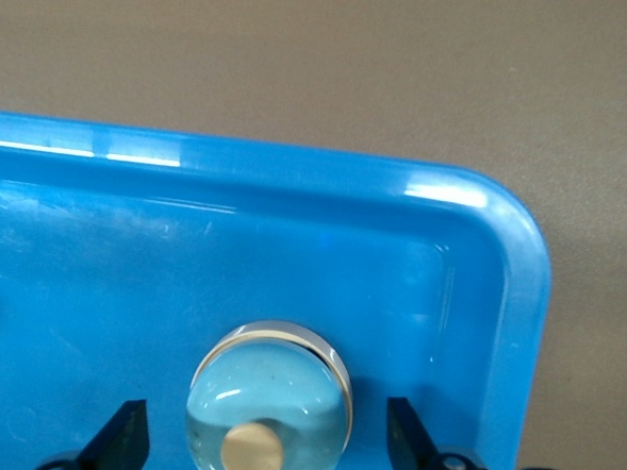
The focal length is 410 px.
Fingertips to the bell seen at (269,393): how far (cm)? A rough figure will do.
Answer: The gap is 3 cm.
